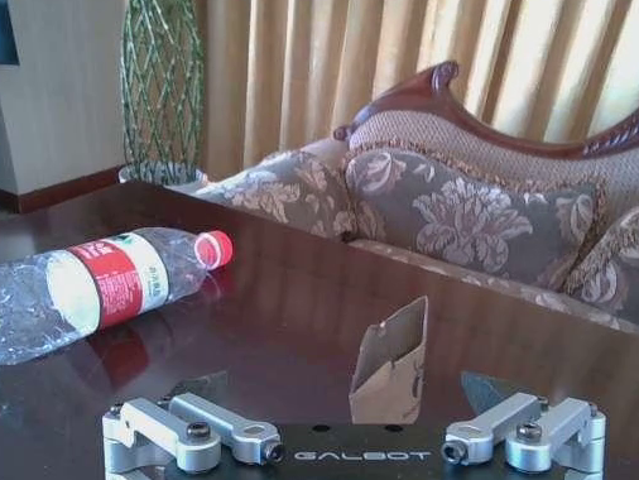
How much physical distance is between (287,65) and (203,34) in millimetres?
484

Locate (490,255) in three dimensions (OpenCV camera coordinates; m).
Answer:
(0.461, 0.043, 1.327)

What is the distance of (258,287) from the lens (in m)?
0.434

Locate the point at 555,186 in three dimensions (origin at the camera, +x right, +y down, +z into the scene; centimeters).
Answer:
(62.7, -14.2, 131.6)

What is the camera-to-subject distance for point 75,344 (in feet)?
1.138

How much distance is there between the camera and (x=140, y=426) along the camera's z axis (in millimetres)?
142

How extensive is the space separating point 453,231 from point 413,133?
0.365 m

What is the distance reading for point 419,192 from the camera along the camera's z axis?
1.380m

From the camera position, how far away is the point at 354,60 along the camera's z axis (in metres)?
2.214

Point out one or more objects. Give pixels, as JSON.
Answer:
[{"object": "little wrapper", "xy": [390, 359]}]

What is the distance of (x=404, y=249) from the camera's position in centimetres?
141.8

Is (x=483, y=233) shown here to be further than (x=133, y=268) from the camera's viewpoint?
Yes

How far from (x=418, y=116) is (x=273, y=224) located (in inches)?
44.93

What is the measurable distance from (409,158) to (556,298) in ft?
1.763

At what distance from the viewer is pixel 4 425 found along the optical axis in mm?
280

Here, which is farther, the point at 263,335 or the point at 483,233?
the point at 483,233

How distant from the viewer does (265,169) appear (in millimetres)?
1375

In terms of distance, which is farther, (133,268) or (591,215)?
(591,215)
